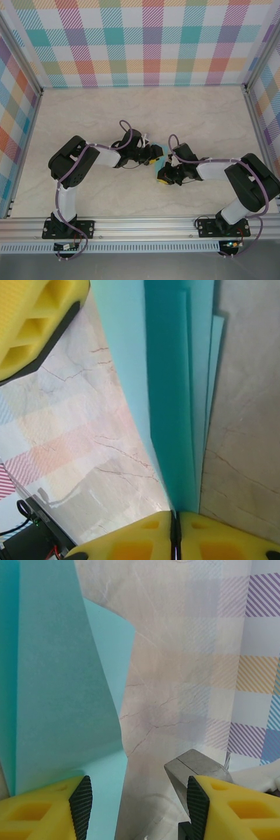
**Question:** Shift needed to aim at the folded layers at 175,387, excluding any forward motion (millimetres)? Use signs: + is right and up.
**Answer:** [-1, 53]

